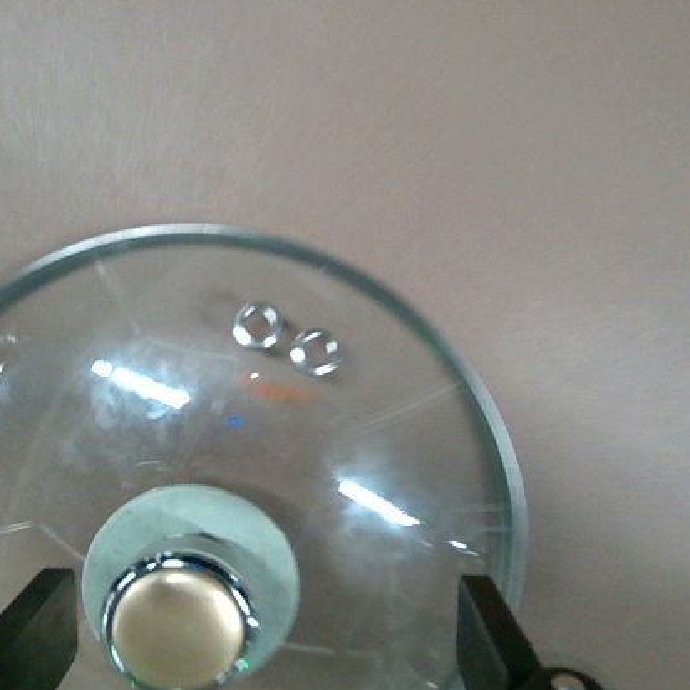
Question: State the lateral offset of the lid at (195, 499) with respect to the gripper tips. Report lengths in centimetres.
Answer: From here, 3 centimetres to the left.

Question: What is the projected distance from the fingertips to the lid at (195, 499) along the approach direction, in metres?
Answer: I'd say 0.05 metres.

